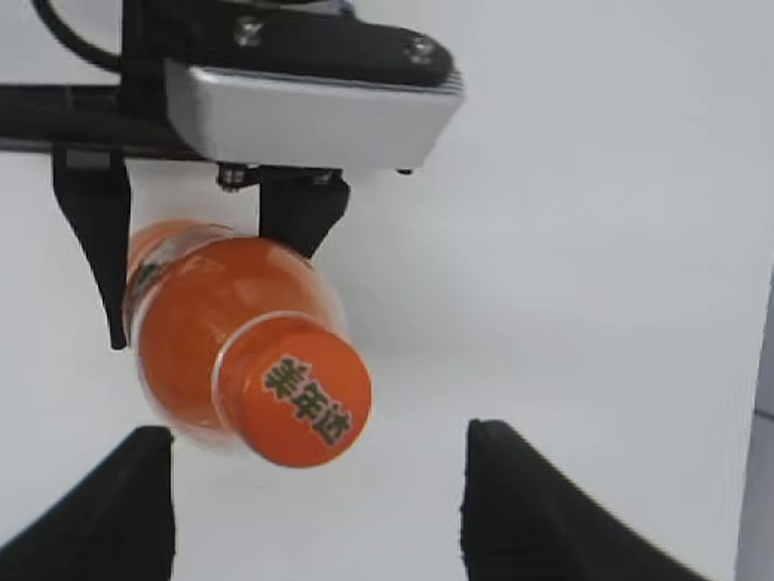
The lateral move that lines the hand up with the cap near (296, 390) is 0.2 inches left.
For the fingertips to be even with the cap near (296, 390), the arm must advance 1.2 inches.
